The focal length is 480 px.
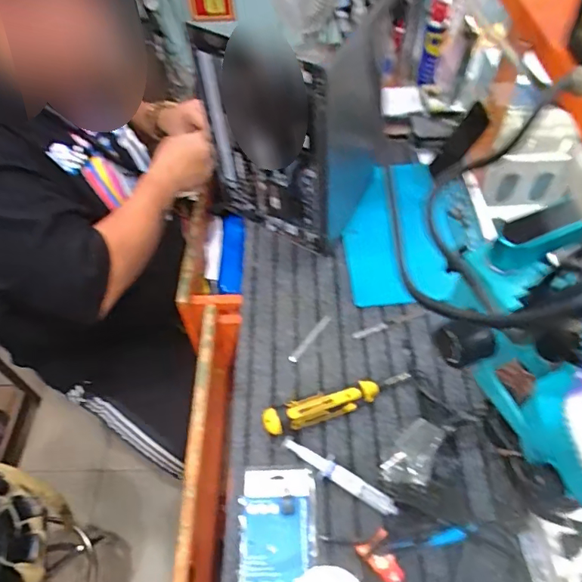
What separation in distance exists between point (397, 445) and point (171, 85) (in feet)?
7.18

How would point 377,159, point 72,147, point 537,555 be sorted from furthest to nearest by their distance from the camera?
1. point 377,159
2. point 72,147
3. point 537,555

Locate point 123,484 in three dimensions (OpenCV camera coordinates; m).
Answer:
(-0.491, 0.566, 1.396)

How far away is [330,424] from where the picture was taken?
0.66 meters

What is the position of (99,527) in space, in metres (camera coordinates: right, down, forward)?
(-0.534, 0.658, 1.328)

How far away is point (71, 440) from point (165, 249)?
804 mm

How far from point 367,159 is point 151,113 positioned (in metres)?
0.49

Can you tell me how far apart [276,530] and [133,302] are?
613 mm

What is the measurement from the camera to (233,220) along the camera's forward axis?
3.287 feet

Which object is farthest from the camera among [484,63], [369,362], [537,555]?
[484,63]

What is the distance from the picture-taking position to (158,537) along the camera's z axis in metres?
1.32

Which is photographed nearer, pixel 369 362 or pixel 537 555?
pixel 537 555

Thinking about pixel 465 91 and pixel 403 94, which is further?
pixel 403 94

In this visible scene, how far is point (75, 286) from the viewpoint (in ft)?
2.41

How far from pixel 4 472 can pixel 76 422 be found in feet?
1.73

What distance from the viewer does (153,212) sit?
798 millimetres

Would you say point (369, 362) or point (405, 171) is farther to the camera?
point (405, 171)

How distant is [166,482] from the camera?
1.39 m

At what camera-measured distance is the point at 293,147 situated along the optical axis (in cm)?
72.2

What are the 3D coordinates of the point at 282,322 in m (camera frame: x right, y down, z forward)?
(-0.014, 0.051, 0.772)

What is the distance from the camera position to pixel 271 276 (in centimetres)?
84.7

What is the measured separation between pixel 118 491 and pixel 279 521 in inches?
39.07

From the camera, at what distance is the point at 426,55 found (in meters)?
1.14
